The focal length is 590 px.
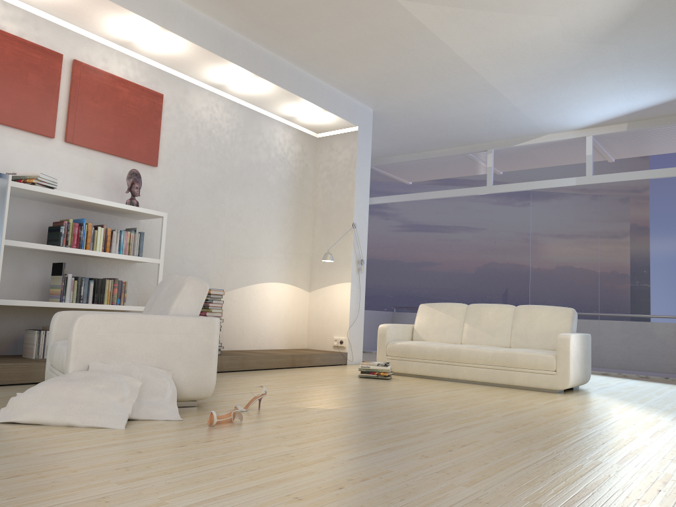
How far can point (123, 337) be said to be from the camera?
3.44m

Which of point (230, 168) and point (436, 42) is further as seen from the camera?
point (230, 168)

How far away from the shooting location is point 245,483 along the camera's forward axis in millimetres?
2134

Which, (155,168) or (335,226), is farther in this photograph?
(335,226)

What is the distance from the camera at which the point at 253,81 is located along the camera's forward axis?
666cm

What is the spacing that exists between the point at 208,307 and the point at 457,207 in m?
9.57

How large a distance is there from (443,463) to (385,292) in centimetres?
1167

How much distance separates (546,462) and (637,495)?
505 mm

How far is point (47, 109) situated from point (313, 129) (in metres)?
3.78

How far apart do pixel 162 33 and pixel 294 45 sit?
1.50 meters

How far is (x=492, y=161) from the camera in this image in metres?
9.59

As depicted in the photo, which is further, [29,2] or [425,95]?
[425,95]

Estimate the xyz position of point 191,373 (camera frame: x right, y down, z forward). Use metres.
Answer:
(-0.91, 0.75, 3.66)

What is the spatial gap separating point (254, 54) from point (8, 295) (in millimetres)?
3497

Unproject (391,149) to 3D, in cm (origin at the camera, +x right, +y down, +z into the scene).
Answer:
(93, -182, 1026)

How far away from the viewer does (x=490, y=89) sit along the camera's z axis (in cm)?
743

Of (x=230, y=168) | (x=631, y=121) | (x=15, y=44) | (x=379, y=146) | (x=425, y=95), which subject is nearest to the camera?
(x=15, y=44)

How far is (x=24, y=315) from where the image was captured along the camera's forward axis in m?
5.09

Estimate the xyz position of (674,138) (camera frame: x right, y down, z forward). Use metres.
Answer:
(4.99, -1.71, 8.69)

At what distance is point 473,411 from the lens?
4152 mm

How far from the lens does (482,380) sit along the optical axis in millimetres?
5987

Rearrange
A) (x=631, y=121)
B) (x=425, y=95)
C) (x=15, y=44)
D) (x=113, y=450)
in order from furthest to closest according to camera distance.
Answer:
(x=631, y=121)
(x=425, y=95)
(x=15, y=44)
(x=113, y=450)

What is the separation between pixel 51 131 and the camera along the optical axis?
5.29 meters
